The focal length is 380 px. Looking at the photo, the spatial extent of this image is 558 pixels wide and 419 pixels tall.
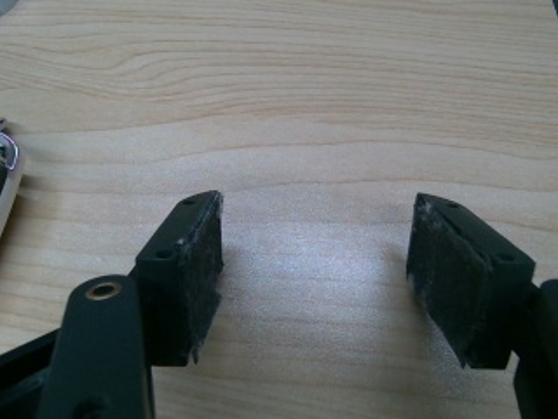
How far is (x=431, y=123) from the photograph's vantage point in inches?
5.31

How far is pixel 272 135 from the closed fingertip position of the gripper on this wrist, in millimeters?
41

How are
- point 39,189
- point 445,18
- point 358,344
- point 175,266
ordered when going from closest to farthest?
point 175,266, point 358,344, point 39,189, point 445,18

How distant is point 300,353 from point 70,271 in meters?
0.068

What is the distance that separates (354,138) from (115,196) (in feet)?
0.266

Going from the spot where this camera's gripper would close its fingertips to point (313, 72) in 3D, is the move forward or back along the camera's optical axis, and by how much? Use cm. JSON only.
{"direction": "forward", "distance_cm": 3.5}

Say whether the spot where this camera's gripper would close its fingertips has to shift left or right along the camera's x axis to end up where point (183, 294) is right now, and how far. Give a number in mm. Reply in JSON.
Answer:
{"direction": "left", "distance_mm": 28}

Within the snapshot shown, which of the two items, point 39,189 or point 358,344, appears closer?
point 358,344

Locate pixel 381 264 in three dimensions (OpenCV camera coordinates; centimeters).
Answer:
(2.9, 1.6, 10.8)

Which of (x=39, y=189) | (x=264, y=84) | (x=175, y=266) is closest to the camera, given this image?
(x=175, y=266)

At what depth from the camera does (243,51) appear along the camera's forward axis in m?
0.153

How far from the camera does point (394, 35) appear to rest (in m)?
0.159

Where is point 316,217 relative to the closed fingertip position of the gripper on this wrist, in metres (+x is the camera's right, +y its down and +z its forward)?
(0.001, -0.006, 0.004)

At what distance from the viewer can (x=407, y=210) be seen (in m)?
0.117

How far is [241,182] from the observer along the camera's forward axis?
122 mm

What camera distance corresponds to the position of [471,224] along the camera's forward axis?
0.253ft

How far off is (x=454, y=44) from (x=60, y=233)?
0.164 meters

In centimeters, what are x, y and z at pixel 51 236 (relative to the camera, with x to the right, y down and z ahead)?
(-6.8, 0.8, 11.3)

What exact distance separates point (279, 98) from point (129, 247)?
0.074 meters

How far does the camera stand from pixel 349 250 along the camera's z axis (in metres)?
0.111

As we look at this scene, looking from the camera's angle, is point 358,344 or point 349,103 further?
point 349,103

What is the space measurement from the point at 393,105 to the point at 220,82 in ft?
0.215

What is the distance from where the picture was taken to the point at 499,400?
9.1 cm

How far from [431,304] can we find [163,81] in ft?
0.399

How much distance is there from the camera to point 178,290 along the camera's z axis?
6.8 centimetres

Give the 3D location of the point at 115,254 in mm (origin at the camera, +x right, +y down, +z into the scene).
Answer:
(-47, 13, 110)

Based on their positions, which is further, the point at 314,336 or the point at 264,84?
the point at 264,84
